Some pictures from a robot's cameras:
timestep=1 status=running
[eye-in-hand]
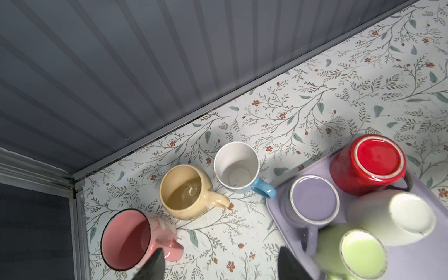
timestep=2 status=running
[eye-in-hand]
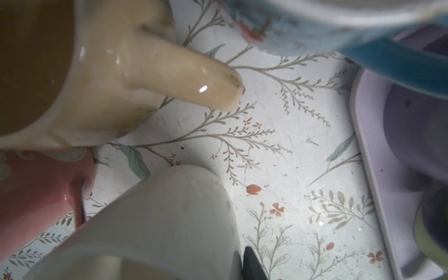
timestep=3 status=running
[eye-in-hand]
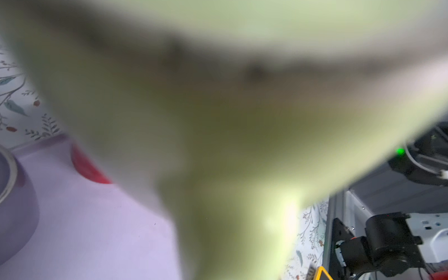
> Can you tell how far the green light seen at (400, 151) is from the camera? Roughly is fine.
roughly 25 cm
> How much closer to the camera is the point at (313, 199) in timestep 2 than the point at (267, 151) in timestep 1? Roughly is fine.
29 cm
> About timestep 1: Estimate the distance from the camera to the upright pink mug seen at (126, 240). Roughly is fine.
roughly 34 cm
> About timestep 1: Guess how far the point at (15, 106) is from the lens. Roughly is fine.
roughly 33 cm
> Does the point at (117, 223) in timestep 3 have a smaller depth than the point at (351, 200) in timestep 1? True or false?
true
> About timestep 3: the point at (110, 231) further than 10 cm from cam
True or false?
true
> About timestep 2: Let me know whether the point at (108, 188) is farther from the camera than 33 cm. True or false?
false
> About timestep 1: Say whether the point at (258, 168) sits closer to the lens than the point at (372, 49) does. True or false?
true
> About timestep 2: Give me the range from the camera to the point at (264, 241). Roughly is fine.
roughly 16 cm
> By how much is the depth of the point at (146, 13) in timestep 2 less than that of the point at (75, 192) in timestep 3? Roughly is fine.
16 cm
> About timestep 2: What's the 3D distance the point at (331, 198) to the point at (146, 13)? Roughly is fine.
roughly 16 cm
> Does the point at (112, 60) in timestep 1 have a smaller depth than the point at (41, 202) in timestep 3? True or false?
false
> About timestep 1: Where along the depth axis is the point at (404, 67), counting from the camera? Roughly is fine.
roughly 47 cm
